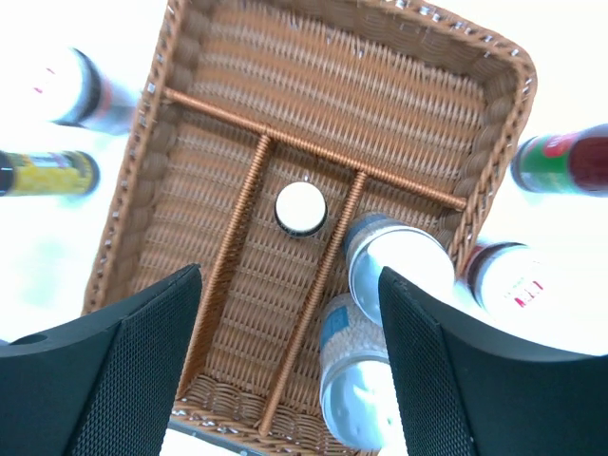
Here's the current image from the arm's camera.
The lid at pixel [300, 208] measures 0.028 m across.
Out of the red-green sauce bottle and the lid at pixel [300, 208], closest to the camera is the lid.
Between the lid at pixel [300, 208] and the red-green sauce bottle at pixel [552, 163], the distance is 0.212 m.
